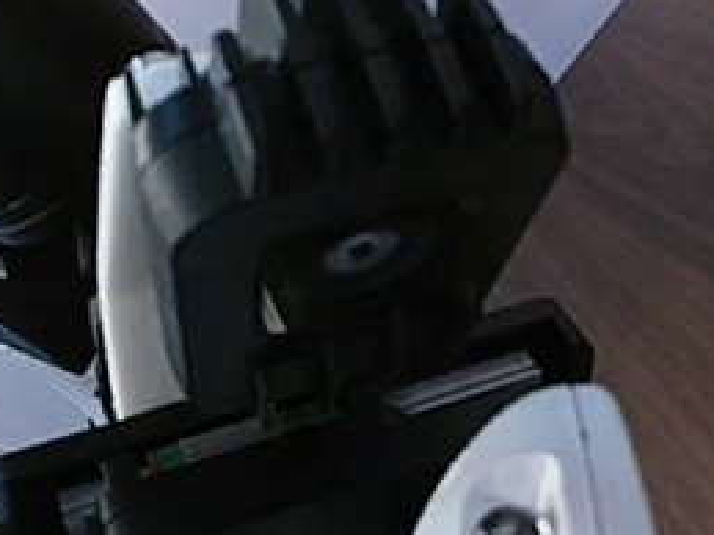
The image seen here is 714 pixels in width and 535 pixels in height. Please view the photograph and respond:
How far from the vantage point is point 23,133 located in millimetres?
161

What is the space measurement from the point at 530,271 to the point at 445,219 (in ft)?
1.582

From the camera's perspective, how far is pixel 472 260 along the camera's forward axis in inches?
4.19

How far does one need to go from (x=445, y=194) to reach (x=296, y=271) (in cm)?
1.8

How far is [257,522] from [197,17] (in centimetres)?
62.7

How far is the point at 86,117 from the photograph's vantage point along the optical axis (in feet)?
0.544

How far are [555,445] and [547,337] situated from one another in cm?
8.5

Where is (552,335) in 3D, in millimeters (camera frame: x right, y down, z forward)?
(33, 11, 153)

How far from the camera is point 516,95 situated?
0.261ft

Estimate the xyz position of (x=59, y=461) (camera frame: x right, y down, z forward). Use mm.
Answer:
(-45, 28, 134)

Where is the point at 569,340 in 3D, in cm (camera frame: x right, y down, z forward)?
(3.5, 1.2, 15.3)

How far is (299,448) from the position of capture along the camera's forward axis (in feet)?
0.441

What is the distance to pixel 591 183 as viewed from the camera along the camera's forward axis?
0.564 m

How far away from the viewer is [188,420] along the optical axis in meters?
0.138

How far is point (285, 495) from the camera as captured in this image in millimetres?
128

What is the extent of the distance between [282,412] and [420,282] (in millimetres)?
41

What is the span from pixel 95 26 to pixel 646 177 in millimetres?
403

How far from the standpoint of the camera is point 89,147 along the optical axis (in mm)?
169
